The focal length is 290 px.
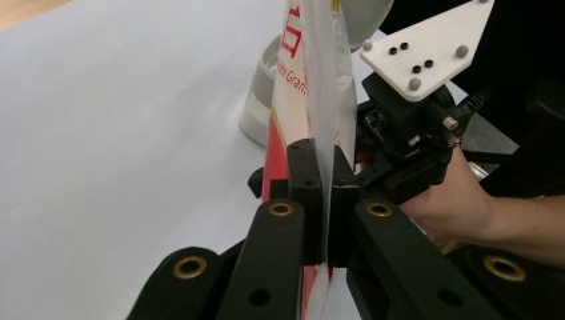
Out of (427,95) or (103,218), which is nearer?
(427,95)

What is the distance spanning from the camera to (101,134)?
0.28 meters

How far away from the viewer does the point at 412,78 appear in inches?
5.76

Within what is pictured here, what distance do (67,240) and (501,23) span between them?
119.6cm

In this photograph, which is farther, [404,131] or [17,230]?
[17,230]

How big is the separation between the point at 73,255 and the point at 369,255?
25.8 cm

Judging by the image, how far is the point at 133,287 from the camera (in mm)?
235

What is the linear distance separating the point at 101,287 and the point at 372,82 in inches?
10.01

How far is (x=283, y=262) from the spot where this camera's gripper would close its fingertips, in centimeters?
5.7

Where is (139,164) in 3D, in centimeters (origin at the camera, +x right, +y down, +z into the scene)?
(-13.9, 0.4, 28.0)

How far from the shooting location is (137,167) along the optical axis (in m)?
0.28

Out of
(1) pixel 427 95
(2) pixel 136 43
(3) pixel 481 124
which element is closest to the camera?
(1) pixel 427 95

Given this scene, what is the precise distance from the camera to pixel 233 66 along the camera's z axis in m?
0.37

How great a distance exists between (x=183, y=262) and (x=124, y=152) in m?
0.26

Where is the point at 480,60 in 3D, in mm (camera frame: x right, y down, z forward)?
(704, -354, 1020)

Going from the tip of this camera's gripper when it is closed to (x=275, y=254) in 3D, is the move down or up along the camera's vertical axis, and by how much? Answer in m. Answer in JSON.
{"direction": "down", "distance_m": 0.018}

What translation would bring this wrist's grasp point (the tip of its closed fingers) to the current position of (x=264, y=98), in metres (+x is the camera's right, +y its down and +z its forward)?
(-0.026, -0.058, 0.150)

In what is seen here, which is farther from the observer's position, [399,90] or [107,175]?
[107,175]

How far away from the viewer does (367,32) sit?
0.857 ft

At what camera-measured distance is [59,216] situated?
241mm

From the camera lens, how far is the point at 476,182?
0.23m

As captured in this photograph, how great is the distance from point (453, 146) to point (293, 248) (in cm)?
13.4

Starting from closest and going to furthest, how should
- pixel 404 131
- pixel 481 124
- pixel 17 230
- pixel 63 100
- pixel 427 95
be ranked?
pixel 427 95
pixel 404 131
pixel 17 230
pixel 63 100
pixel 481 124

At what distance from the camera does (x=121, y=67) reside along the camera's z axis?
12.65 inches

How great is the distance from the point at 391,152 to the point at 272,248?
142 millimetres

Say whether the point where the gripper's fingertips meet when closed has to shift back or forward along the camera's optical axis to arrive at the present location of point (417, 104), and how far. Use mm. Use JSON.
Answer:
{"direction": "forward", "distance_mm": 46}

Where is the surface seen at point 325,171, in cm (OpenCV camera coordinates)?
(1.3, 0.3, 8.8)
